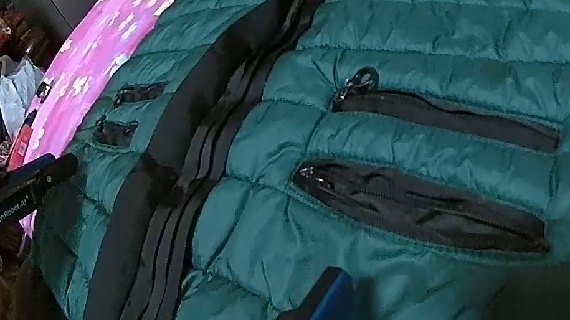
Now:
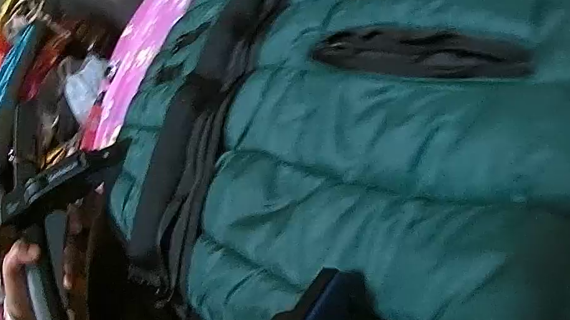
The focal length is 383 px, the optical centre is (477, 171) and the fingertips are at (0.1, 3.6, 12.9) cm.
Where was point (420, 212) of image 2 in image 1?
out of view
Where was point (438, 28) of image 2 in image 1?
[449, 185]
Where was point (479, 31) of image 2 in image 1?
[494, 194]
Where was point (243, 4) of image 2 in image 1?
[205, 81]
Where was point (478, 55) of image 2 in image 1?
[494, 225]
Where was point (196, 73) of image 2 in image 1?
[150, 155]
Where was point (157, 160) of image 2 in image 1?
[108, 253]
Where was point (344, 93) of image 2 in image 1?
[346, 245]
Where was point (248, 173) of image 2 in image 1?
[231, 311]
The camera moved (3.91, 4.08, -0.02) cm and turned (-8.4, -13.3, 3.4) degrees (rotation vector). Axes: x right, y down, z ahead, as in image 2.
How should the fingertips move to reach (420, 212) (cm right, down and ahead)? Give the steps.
Match in image 1: out of view, so can't triangulate
Depth ≈ 11.6 cm
Right of the camera = (x − centre x) × depth ÷ focal length = (420 − 477) × 11.6 ÷ 383 = -1.7 cm
Down from the camera = (y − centre y) × depth ÷ focal length = (212 − 171) × 11.6 ÷ 383 = 1.2 cm
From the fingertips = (right, down, depth) − fingertips = (-1.7, 1.2, 11.6) − (0.1, 3.6, 12.9) = (-1.8, -2.4, -1.3) cm
Is that point where the fingertips would close? no
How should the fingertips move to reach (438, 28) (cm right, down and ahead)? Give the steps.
Match in image 1: (449, 185)
Lens distortion: small
Without the rotation = (449, 185) rotated by (8.4, 13.3, -3.4) degrees = (538, 127)
Shift in x = 538 − 438 = 100 px
Pixels from centre = 538 − 477 = 61 px
Depth = (focal length × move right − pixels from centre × move ahead) ÷ shift = (383 × 3.91 − 61 × (-0.02)) ÷ 100 = (1497.53 − (-1.22)) ÷ 100 = 1498.75 ÷ 100 = 15.0 cm
Right of the camera ≈ -1.6 cm
Down from the camera ≈ -5.9 cm
From the fingertips = (right, down, depth) − fingertips = (-1.6, -5.9, 15.0) − (0.1, 3.6, 12.9) = (-1.7, -9.5, 2.1) cm
Is that point where the fingertips would close? no
